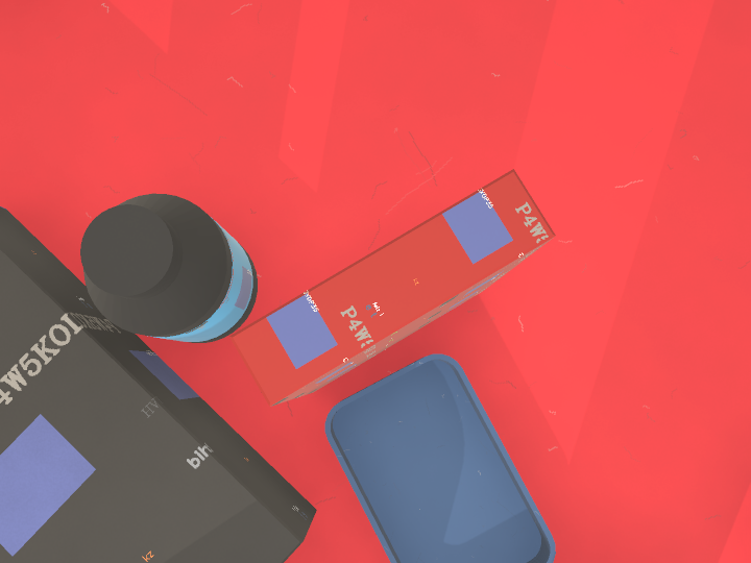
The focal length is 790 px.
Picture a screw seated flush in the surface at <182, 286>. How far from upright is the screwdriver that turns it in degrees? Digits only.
58

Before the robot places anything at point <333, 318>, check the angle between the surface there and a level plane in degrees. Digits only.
0

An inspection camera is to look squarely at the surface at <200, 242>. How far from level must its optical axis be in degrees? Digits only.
32

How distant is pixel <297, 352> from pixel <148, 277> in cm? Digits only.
7.1

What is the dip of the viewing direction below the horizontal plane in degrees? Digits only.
83

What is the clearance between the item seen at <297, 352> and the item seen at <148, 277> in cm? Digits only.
2.4

